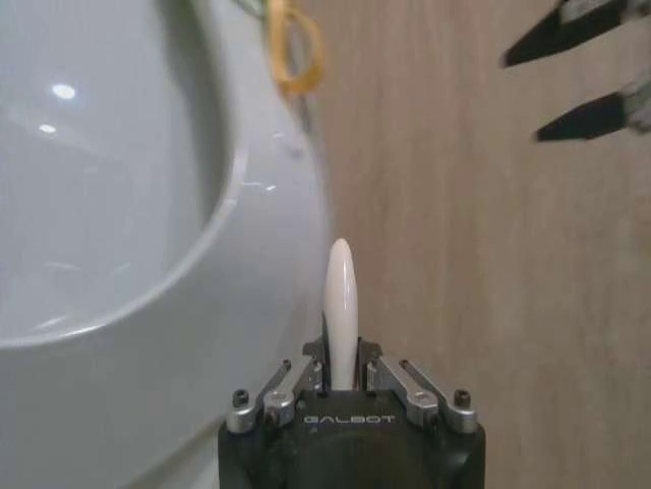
[request] Looking at this photo, what's the depth of pixel [93, 271]? No need to be exact.
[reply] 21 centimeters
[request] how far apart pixel [499, 384] and pixel [194, 350]
No need to be exact.
[reply] 40 centimeters
[request] Depth of pixel [194, 350] from the viewer? No need to be exact.
[reply] 18 centimeters
